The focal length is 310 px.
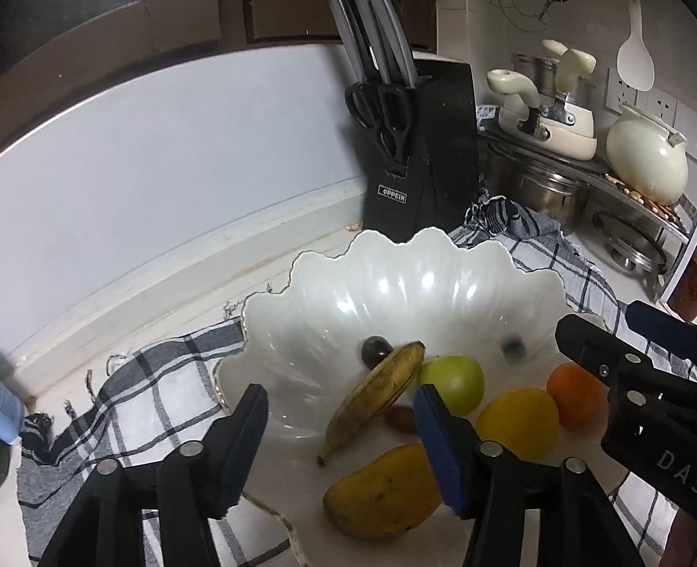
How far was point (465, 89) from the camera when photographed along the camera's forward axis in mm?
275

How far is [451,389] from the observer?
0.594 feet

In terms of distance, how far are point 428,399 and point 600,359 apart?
74mm

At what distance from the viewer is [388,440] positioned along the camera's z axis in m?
0.19

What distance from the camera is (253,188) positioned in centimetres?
32.3

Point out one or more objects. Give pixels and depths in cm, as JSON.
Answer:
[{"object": "mango", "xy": [384, 491], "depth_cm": 13.4}, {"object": "dark berry", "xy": [377, 349], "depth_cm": 23.4}, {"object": "banana", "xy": [374, 397], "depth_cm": 19.0}, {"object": "green fruit", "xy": [454, 384], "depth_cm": 18.1}, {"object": "scalloped white bowl", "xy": [449, 272], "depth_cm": 27.5}]

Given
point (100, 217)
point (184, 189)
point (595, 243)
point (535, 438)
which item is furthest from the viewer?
point (595, 243)

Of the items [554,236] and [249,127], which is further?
[554,236]

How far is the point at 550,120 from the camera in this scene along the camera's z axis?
32.7cm

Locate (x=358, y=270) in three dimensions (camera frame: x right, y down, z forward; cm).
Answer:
(0.9, -1.2, 27.0)

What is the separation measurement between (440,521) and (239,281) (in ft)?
1.02

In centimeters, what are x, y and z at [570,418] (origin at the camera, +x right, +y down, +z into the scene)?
(15.4, 8.8, 15.4)

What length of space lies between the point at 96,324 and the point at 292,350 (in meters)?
0.23

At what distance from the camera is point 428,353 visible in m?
0.25

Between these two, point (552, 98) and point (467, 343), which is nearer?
point (467, 343)

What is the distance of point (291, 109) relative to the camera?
0.30 meters

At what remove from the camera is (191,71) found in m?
0.21

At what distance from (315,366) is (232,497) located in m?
0.17
